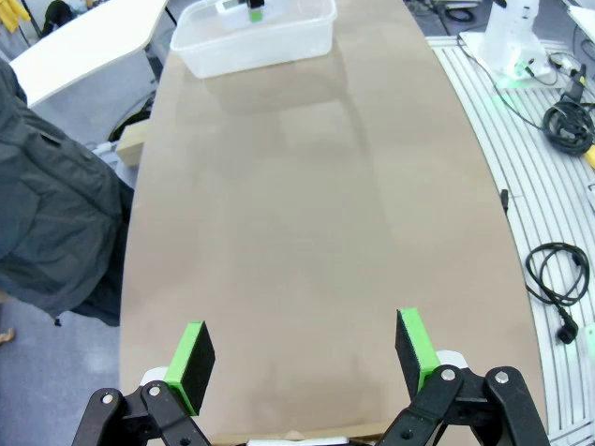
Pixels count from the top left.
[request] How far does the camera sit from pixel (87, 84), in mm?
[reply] 2425
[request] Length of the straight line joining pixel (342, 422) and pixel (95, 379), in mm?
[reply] 1495
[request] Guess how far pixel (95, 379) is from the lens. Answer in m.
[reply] 1.319
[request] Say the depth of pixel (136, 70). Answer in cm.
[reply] 232.4
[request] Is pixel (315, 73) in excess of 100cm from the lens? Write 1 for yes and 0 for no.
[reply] 0
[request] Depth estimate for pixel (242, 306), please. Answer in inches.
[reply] 17.7
